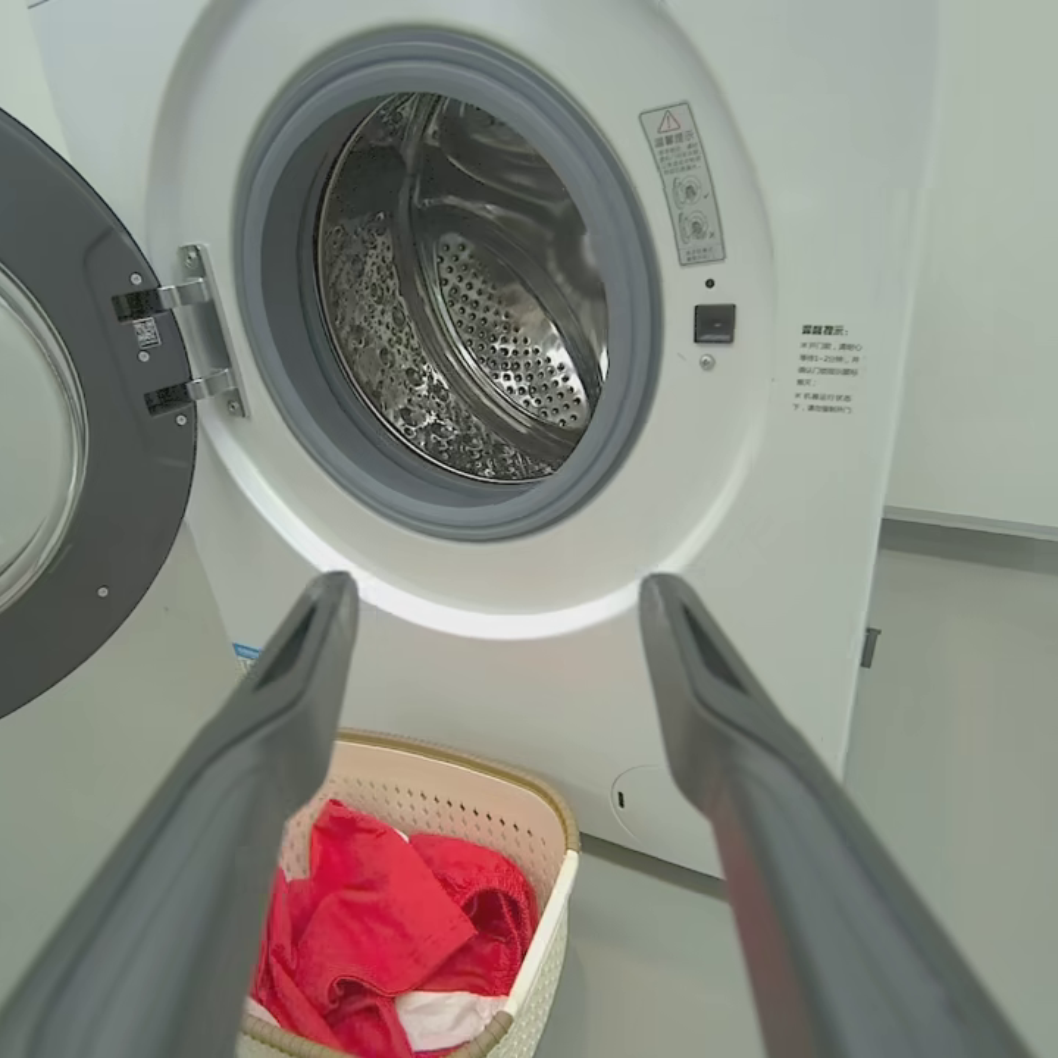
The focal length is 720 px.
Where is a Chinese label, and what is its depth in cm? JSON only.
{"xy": [669, 127], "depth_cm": 36.5}
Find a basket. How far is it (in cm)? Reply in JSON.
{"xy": [420, 783], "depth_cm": 60.2}
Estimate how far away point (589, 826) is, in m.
0.62
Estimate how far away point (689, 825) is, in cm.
56.6
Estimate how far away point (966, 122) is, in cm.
74.2
